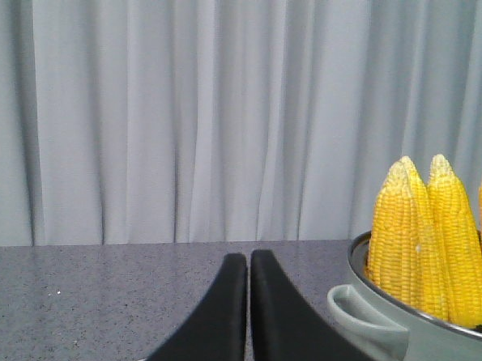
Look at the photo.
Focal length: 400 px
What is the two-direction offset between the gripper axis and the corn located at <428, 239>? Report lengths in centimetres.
19.2 centimeters right / 13.9 centimeters down

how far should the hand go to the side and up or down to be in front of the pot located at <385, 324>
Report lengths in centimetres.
11.0 centimeters right / 14.8 centimeters down

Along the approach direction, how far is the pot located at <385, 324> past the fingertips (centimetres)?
14.4 centimeters

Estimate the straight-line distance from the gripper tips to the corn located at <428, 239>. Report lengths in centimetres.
34.8 centimeters

